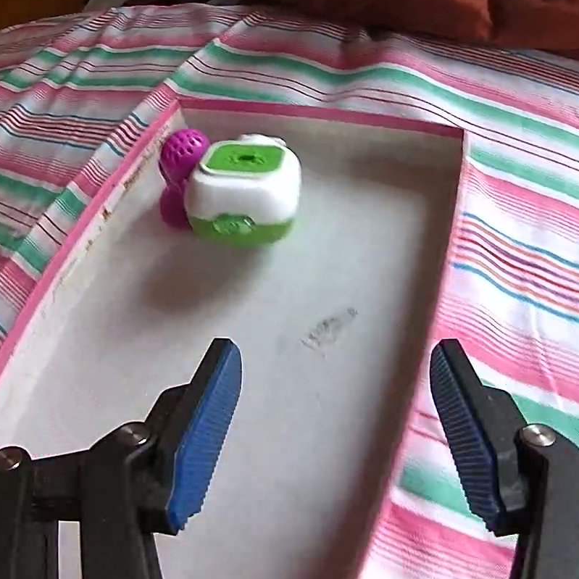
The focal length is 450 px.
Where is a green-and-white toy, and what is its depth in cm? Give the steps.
Position in the image: (241, 196)
Endpoints: (190, 177), (298, 199)
Size in the image = sqrt((298 - 190)**2 + (199 - 177)**2) = 110 px
Real size ~ 4.9 cm
Distance = focal length * real size / size in the image = 450 * 4.9 / 110 = 20.0 cm
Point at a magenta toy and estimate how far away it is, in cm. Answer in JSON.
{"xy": [185, 146], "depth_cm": 22.1}
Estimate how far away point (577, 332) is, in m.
0.185
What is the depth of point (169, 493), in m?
0.064
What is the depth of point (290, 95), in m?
0.309
